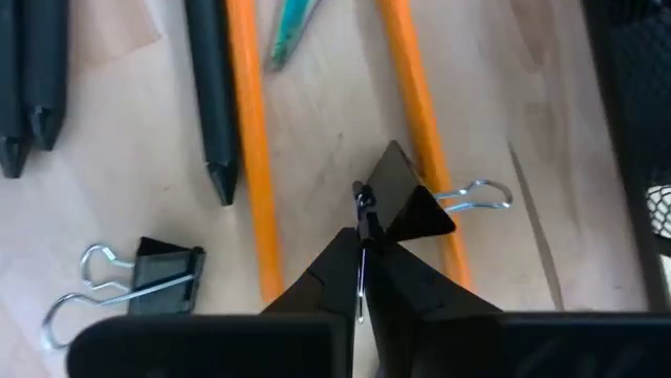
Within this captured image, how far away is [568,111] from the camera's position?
0.344ft

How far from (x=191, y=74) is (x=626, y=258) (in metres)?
0.153

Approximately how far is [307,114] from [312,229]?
0.119 feet

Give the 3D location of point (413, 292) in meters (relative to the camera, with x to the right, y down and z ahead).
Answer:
(0.015, 0.020, 0.065)

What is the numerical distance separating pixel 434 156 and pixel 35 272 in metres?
0.137

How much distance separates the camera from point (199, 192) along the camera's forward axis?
10.9 centimetres

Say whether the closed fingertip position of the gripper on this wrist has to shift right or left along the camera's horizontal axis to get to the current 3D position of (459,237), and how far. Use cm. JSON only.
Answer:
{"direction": "right", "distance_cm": 3.0}

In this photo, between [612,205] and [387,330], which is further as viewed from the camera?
[612,205]

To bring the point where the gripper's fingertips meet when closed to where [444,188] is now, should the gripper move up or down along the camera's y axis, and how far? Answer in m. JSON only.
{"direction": "up", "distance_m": 0.019}

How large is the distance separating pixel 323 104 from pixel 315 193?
1.09 inches

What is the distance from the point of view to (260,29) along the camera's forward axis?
10.1cm

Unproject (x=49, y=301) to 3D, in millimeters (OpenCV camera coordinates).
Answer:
(-97, 39, 116)

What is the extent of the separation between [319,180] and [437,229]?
1.58 inches

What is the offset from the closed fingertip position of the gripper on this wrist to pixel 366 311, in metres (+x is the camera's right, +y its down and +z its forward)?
(0.000, 0.023, 0.006)

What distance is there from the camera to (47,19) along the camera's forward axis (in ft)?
0.307

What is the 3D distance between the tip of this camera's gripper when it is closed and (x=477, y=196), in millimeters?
39

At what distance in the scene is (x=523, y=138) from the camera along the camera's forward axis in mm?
106

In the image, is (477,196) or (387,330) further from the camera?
(477,196)

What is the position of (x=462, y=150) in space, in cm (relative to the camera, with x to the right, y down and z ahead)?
(4.0, -1.2, 10.7)

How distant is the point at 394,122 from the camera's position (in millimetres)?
105

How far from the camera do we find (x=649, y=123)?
0.104m

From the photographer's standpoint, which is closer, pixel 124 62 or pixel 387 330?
pixel 387 330

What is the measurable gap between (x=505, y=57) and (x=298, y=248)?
87 millimetres

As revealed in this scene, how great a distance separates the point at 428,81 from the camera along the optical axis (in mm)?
103

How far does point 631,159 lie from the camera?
0.107m
